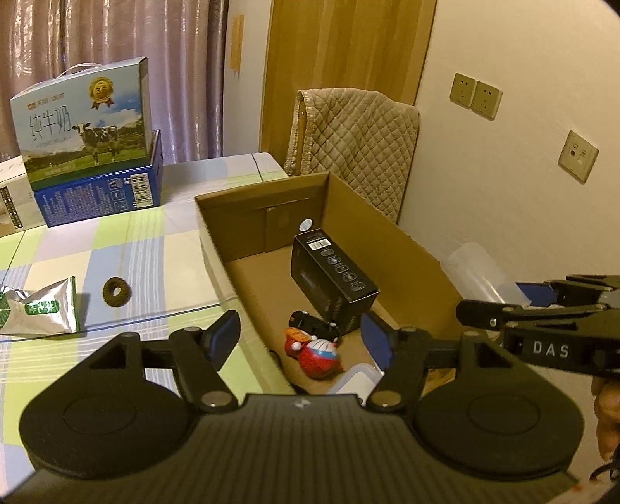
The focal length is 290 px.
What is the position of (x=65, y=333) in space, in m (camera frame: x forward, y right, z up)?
(0.299, -0.342, -0.127)

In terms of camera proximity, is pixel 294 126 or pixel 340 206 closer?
pixel 340 206

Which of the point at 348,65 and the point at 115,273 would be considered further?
the point at 348,65

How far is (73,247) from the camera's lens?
419mm

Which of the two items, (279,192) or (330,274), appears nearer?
(330,274)

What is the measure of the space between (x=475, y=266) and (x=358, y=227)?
23.9 centimetres

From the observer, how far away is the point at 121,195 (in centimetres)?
48.5

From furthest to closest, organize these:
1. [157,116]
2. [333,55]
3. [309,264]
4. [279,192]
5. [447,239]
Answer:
[157,116]
[447,239]
[333,55]
[279,192]
[309,264]

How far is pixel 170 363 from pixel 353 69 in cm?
82.2

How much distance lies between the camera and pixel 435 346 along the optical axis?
0.287 ft

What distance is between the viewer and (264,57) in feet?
2.021

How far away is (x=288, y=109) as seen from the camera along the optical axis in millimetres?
710

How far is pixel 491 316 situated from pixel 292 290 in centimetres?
30.4

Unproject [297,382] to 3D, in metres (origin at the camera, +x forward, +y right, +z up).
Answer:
(0.307, -0.006, -0.157)

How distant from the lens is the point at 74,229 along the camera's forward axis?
1.490 ft

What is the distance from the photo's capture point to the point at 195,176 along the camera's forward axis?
2.091 feet

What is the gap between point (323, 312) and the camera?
377mm

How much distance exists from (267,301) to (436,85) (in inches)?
31.54

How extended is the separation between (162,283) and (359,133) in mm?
645

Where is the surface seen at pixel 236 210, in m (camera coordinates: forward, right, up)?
(0.392, -0.090, 0.049)

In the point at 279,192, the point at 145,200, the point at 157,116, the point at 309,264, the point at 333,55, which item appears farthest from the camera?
the point at 157,116

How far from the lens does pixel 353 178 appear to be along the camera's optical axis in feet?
2.789

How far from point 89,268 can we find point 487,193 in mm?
921
